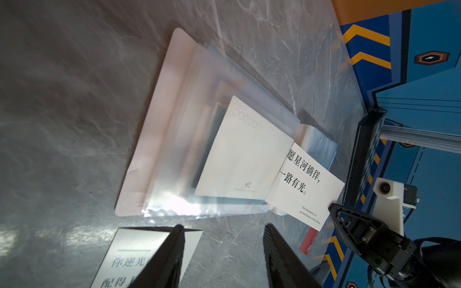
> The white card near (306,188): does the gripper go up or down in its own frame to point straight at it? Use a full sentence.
For pointing at the white card near (306,188), the required vertical shift in the end effector's frame is down.
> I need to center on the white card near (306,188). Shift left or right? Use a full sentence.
Relative to the end effector, the white card near (306,188) falls on the right.
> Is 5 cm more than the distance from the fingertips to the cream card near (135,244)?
no
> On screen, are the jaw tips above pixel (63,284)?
Yes.
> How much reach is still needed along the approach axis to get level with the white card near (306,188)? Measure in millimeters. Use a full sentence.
Projected onto the approach axis, the distance from the fingertips to the white card near (306,188) comes to 141 mm.
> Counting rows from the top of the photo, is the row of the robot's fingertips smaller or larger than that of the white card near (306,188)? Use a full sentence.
The row number is larger for the robot's fingertips.
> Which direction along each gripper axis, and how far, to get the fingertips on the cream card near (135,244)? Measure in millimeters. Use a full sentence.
Measured from the fingertips in the gripper's own frame, the cream card near (135,244) lies 80 mm left, 52 mm down and 27 mm forward.
